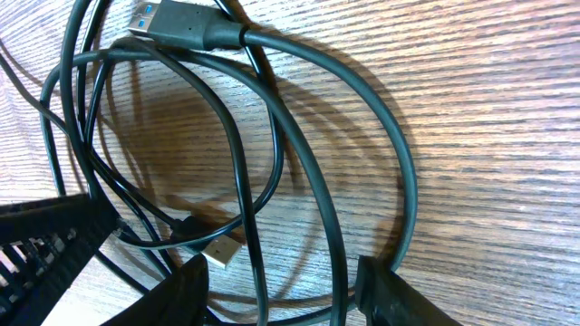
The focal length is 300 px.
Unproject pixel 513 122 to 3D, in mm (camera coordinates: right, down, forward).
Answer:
(58, -10, 74)

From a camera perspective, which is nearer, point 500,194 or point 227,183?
point 500,194

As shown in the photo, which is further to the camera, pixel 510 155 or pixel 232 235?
pixel 232 235

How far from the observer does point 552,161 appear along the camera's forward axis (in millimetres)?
73

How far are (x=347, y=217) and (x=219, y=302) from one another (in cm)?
8.5

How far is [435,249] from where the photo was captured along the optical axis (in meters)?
0.092

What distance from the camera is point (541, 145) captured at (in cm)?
7.3

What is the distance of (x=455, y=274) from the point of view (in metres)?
0.092

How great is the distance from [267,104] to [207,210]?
61mm

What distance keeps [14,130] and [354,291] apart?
0.220m

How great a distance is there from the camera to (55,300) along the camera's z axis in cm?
11.2

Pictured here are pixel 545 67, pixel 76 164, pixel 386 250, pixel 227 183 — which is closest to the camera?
pixel 545 67

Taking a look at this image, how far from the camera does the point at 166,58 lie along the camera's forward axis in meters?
0.103

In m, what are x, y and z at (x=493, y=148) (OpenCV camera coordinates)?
(0.055, -0.004, 0.078)

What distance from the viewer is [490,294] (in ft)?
0.292

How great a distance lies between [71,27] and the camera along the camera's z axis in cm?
12.2

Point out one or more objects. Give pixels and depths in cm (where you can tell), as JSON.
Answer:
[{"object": "thin strand", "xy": [258, 272]}, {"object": "blue-tongued USB plug", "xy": [172, 23], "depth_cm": 9.9}, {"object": "silver plug", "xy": [222, 249], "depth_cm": 12.3}, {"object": "thick grey strand", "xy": [337, 263]}]

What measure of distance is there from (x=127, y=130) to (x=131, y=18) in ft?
0.168
